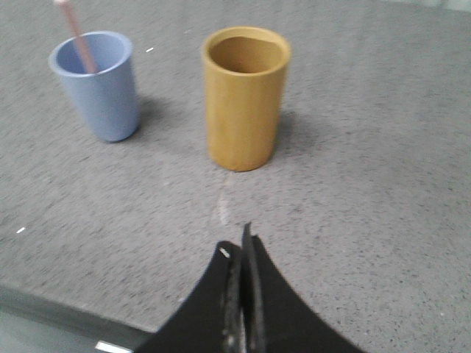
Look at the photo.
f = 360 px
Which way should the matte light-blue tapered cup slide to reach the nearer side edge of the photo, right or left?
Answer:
Left
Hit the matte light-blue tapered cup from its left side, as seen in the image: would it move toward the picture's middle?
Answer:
Yes
